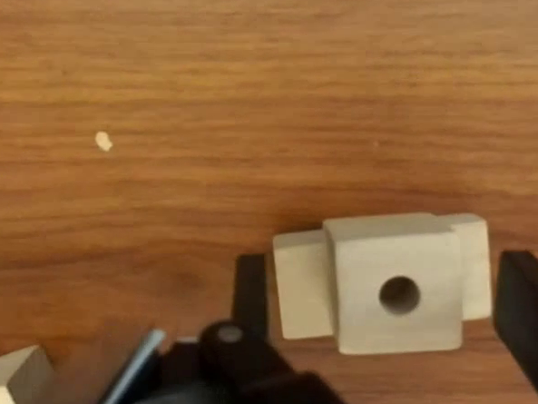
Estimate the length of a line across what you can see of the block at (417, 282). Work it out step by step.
Physical size ≈ 3.2 cm
Edges: (334, 288), (463, 279)
Size in pixels = √((463 − 334)² + (288 − 279)²) = 129 px
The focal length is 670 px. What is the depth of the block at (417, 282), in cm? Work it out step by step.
Depth = focal length × physical size / size in pixels = 670 × 3.2 / 129 = 16.6 cm
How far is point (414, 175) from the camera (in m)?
0.201
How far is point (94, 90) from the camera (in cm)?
19.8
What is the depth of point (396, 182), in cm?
20.2
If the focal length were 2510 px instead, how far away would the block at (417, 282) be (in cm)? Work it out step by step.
Depth = focal length × physical size / size in pixels = 2510 × 3.2 / 129 = 62.3 cm
